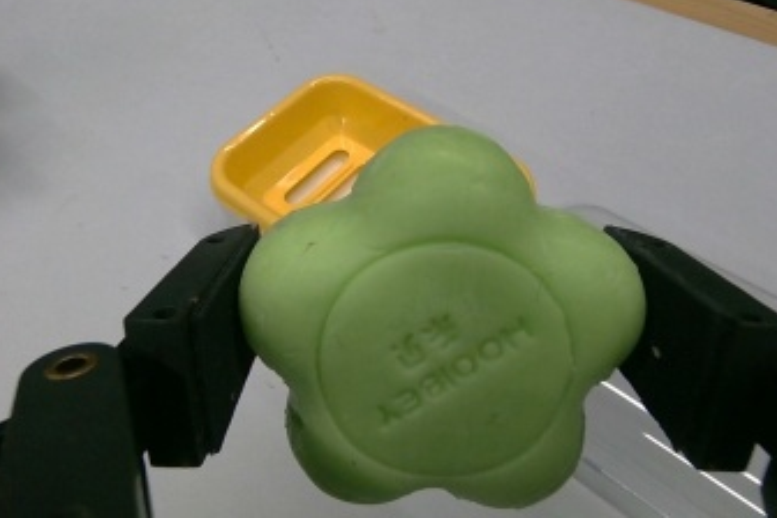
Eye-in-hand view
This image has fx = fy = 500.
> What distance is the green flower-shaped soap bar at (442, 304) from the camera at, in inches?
3 in.
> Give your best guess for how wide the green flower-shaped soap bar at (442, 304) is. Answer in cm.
6 cm.
